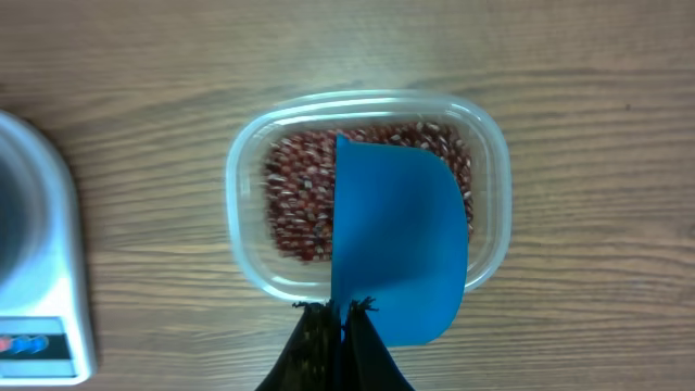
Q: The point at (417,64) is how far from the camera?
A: In this image, the depth of the point at (417,64) is roughly 25.7 centimetres.
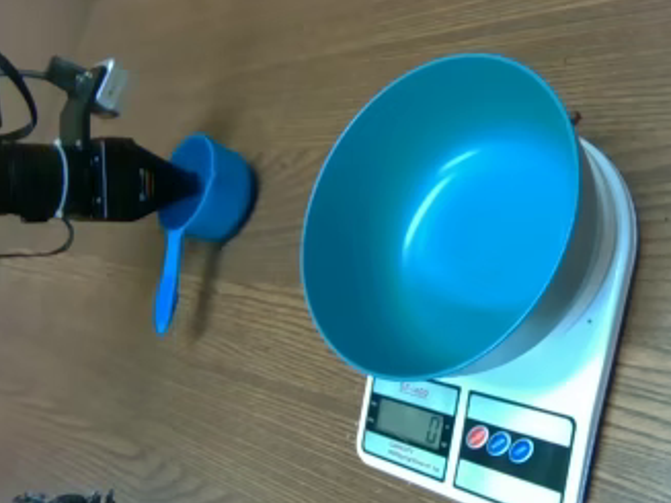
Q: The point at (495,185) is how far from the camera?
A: In this image, the depth of the point at (495,185) is roughly 37.3 centimetres.
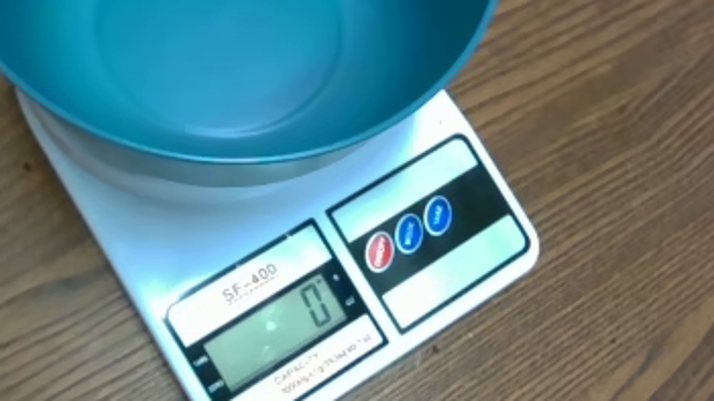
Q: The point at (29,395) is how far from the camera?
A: In this image, the depth of the point at (29,395) is roughly 22.7 centimetres.
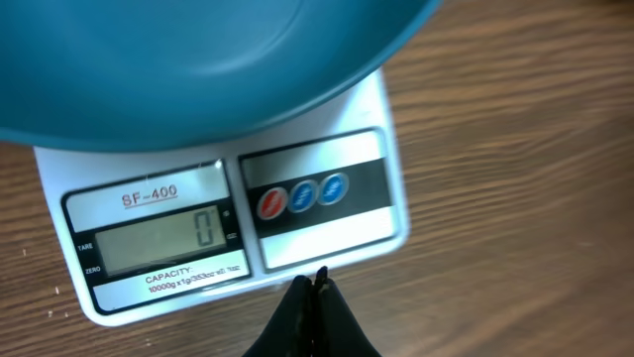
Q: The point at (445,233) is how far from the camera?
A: In this image, the depth of the point at (445,233) is roughly 17.8 centimetres.
